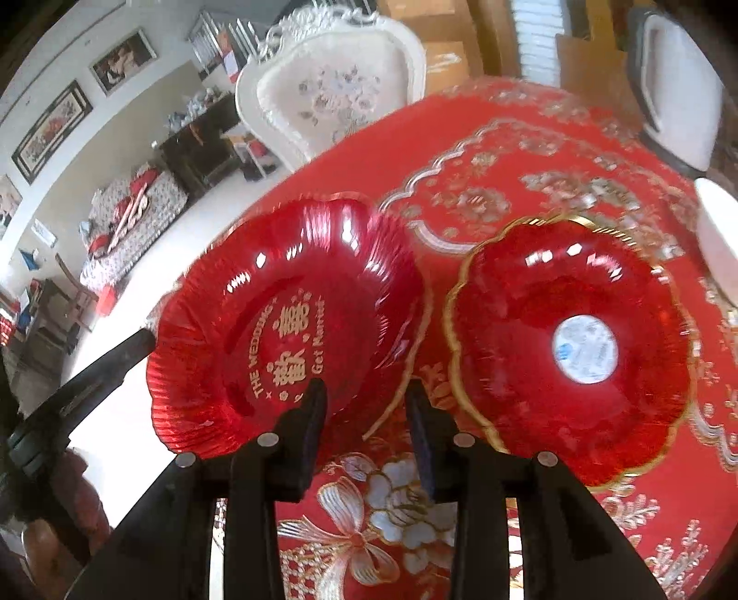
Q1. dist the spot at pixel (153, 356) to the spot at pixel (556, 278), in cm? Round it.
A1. 28 cm

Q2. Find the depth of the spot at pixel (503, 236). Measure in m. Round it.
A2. 0.15 m

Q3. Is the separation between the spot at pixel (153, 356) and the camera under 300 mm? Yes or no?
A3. Yes

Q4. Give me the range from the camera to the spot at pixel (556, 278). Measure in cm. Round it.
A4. 15 cm

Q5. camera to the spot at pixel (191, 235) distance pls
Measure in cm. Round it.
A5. 208 cm

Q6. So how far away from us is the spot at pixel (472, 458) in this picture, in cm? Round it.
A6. 7 cm

